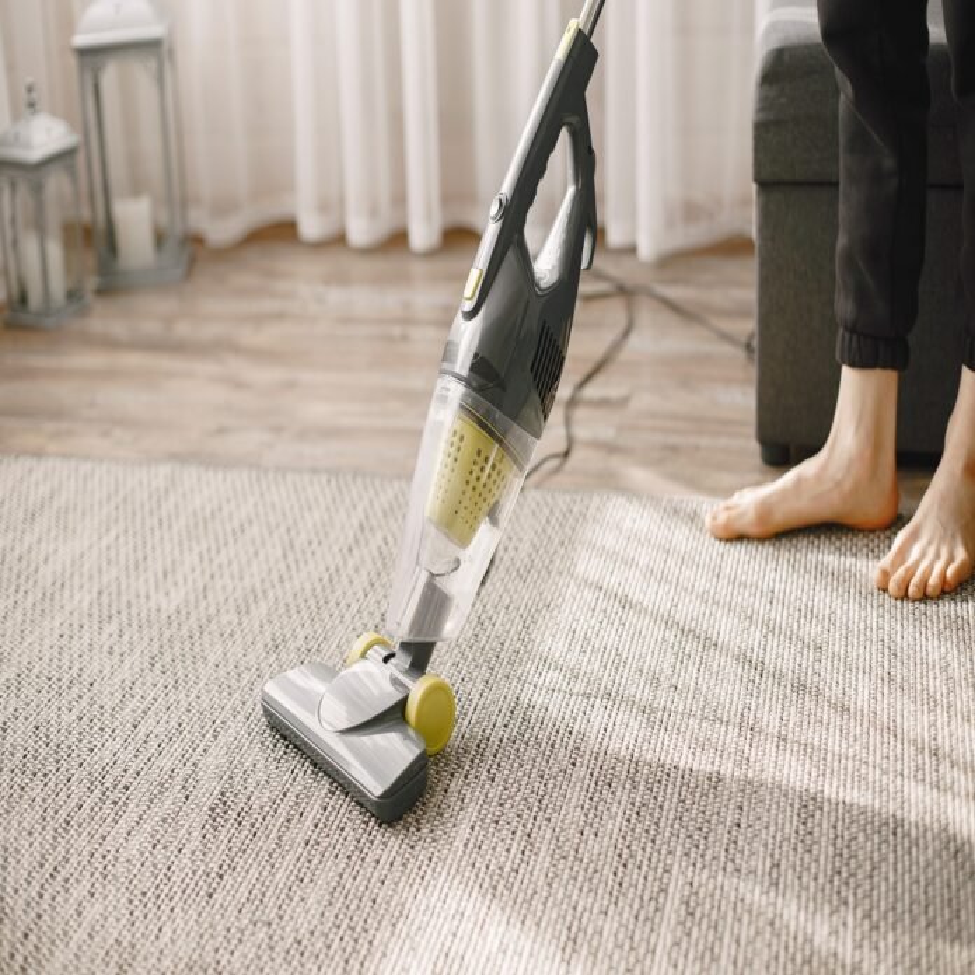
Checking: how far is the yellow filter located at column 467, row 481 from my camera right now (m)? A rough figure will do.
2.56 m

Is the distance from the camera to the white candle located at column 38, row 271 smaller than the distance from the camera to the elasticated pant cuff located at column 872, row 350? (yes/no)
no

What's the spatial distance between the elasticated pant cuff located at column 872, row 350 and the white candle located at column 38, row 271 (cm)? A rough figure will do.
160 cm

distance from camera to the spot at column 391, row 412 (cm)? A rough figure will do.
355 cm

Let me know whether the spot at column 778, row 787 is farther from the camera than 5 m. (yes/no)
no

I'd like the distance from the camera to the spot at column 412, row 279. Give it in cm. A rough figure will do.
414 cm

